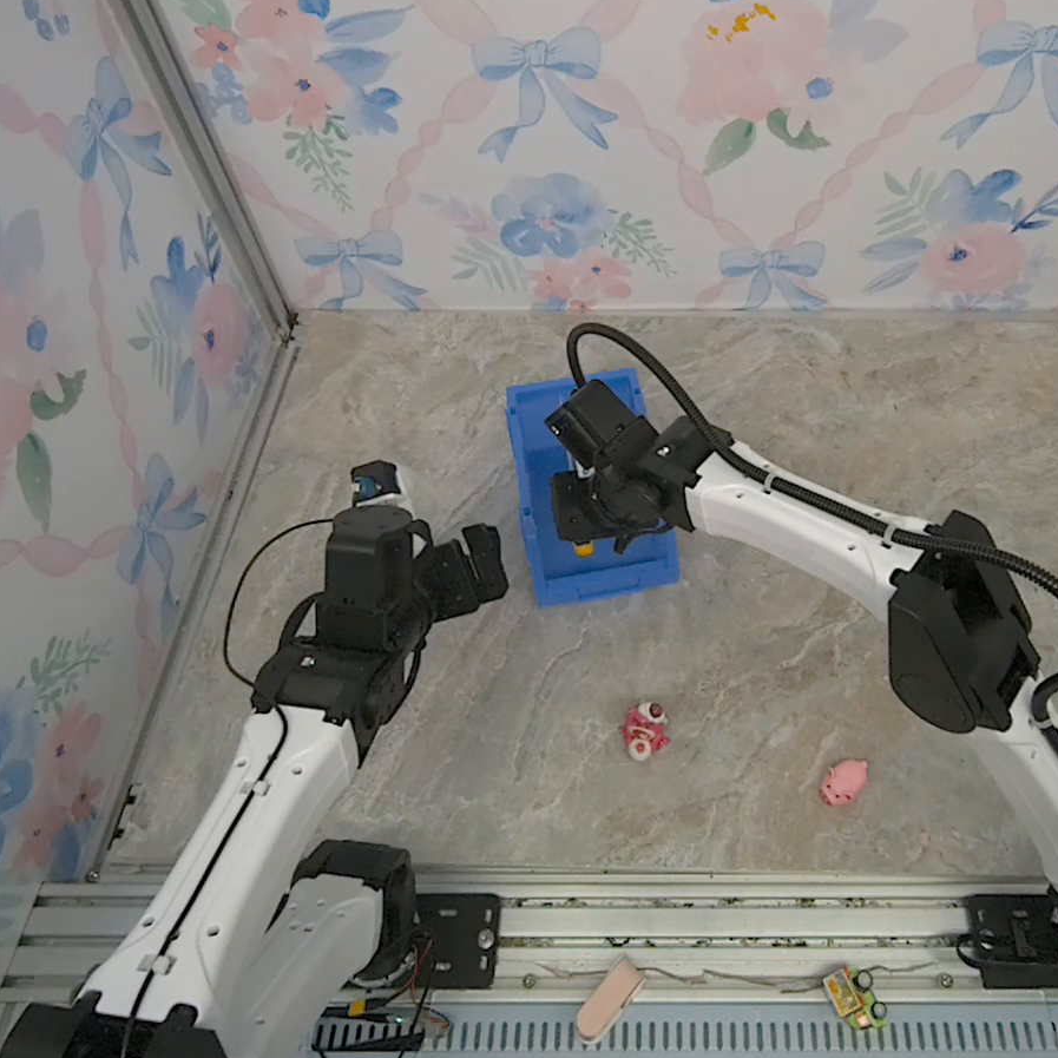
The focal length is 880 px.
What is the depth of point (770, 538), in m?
0.639
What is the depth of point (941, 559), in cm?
61.8
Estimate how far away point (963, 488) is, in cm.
105.1
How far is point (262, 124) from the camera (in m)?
1.025
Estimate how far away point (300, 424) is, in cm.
111.4
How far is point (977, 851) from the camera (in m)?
0.807
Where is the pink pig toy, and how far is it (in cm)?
(843, 782), 82.3 cm
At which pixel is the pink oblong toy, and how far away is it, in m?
(618, 991), 0.711 m
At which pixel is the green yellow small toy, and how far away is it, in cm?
(847, 987), 71.2 cm
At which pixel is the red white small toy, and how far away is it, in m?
(644, 731), 0.829 m
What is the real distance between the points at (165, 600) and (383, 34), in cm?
67.0
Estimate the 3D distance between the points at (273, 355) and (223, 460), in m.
0.181
